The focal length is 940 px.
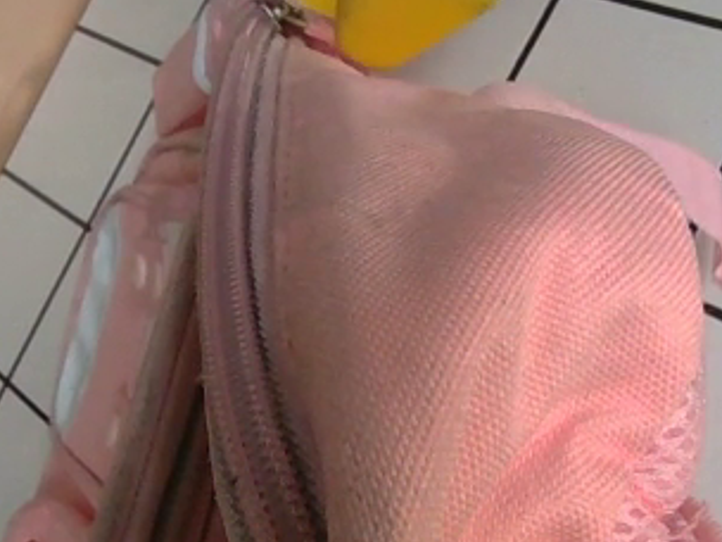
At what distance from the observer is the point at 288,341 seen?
0.093m

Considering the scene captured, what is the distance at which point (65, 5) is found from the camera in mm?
574

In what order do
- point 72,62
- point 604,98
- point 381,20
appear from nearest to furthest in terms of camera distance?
point 381,20 < point 604,98 < point 72,62

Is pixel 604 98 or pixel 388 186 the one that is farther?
pixel 604 98

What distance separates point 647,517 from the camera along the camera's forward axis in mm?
120

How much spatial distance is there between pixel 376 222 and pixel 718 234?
26.0 centimetres

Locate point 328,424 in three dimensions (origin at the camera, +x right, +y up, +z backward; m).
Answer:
(-0.003, -0.014, -0.085)

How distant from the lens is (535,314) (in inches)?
3.89

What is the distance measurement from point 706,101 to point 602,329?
0.922 ft

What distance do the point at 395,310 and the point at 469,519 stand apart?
23 millimetres

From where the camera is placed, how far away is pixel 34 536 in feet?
1.324

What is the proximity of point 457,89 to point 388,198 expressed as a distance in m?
0.327

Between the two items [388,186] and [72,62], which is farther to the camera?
[72,62]

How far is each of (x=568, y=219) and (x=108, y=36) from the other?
50.5 centimetres

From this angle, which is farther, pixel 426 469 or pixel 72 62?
pixel 72 62

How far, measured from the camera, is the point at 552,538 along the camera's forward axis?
105 mm

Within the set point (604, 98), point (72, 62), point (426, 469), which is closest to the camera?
point (426, 469)

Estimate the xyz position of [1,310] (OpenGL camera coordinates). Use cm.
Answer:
(-21.2, -2.3, -54.4)

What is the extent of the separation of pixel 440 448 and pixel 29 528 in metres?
0.370

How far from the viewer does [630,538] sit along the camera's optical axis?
0.118 metres

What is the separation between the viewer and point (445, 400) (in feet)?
0.281

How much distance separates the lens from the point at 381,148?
0.110 m

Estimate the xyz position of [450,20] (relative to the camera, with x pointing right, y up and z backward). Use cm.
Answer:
(2.0, 5.6, -21.6)
